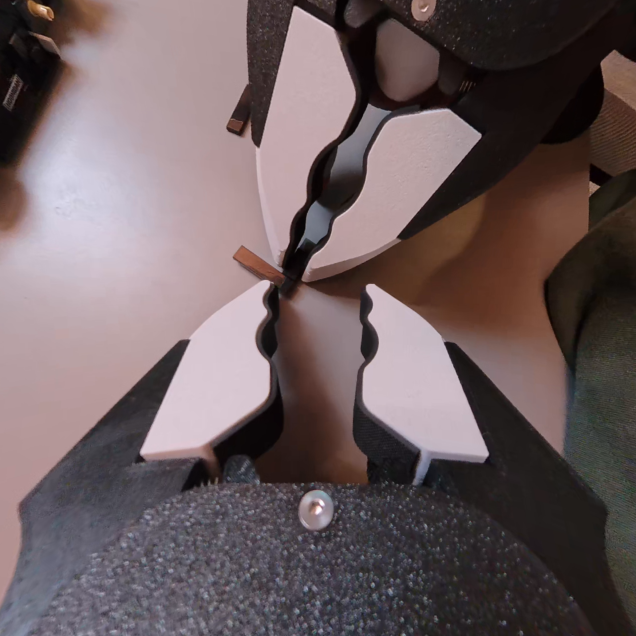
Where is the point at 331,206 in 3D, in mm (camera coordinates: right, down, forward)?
(8, -63, 164)

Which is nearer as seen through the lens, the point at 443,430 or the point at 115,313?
the point at 443,430

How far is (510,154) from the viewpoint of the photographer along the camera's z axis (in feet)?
0.275

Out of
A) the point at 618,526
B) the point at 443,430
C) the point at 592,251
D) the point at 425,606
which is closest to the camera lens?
the point at 425,606

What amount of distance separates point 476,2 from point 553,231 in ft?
0.561

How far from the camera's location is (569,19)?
0.204 feet

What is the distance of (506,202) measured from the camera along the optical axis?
0.609 ft

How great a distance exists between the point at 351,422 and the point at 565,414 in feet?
0.414

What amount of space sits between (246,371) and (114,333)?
0.294 feet

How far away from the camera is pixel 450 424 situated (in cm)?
6.8

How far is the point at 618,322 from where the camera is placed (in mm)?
141

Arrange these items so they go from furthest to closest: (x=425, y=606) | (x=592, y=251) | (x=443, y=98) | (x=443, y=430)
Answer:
1. (x=592, y=251)
2. (x=443, y=98)
3. (x=443, y=430)
4. (x=425, y=606)

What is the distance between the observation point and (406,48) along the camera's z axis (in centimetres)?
8.9

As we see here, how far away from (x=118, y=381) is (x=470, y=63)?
0.549 feet

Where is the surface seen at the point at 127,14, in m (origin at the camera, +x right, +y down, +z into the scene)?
(-0.107, -0.171, 0.161)

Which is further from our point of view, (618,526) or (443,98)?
(618,526)

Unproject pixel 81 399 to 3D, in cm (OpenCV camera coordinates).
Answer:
(-10.0, 3.5, 12.7)

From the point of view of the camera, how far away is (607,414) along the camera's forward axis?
0.140m

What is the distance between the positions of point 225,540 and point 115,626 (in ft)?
0.048

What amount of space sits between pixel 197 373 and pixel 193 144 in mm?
137

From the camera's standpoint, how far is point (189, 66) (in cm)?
16.3

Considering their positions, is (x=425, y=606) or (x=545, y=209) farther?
(x=545, y=209)

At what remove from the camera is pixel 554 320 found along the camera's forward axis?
0.568 feet
